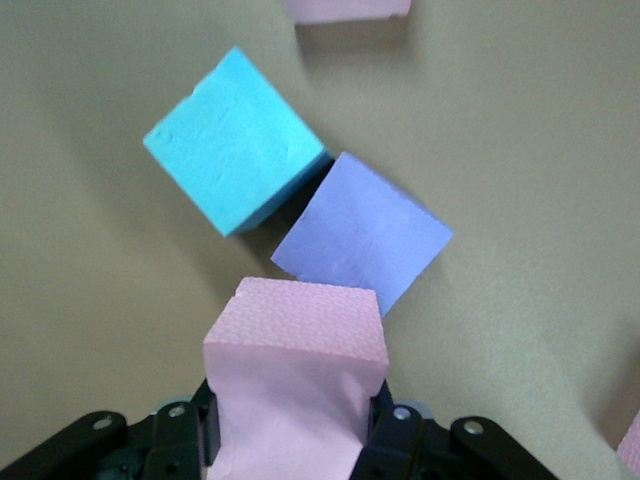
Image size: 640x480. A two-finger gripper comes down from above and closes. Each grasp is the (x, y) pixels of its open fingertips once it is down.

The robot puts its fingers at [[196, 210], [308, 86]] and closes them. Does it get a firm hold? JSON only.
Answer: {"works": true}

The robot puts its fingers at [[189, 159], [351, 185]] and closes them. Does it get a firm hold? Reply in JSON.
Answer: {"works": false, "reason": "finger_hits_object"}

